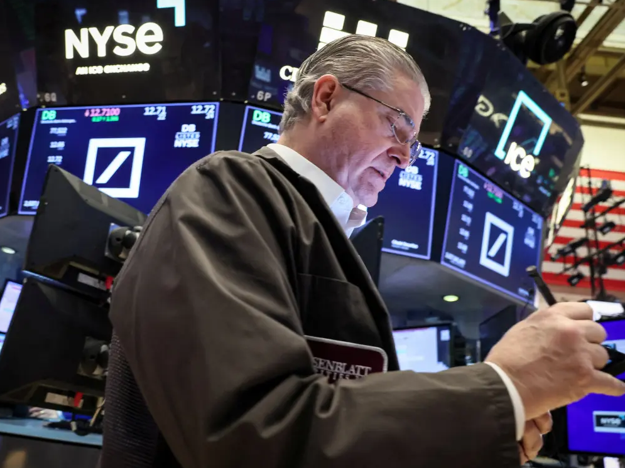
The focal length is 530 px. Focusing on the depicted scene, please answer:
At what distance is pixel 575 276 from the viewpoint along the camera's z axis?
980 cm

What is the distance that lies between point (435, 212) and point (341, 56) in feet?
8.54

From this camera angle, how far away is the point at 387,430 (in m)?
0.56

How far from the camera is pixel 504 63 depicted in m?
3.93

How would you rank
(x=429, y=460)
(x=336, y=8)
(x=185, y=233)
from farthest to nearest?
(x=336, y=8)
(x=185, y=233)
(x=429, y=460)

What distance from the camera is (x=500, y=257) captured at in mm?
4203

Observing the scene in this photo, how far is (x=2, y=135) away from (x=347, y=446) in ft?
13.3

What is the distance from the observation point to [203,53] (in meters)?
3.40

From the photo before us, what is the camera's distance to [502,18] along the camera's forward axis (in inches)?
197

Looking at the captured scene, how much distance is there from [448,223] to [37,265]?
2.81m

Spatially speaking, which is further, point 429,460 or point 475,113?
point 475,113

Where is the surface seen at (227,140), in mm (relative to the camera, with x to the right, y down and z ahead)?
(-543, -595, 3366)

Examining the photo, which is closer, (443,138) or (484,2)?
(443,138)

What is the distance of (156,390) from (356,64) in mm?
877

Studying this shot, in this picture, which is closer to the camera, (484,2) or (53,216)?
(53,216)

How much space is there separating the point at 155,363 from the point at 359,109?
79cm

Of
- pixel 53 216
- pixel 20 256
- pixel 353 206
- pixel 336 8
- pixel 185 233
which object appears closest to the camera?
pixel 185 233

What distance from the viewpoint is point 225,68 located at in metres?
3.40

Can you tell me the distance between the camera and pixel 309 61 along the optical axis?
1.37 meters

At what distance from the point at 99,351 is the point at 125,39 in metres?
2.49

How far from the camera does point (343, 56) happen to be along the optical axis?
49.2 inches

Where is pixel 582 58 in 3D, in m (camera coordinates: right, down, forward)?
(3.88, -2.54, 7.92)

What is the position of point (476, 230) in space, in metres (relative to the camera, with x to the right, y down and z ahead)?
(1.19, -0.03, 3.96)
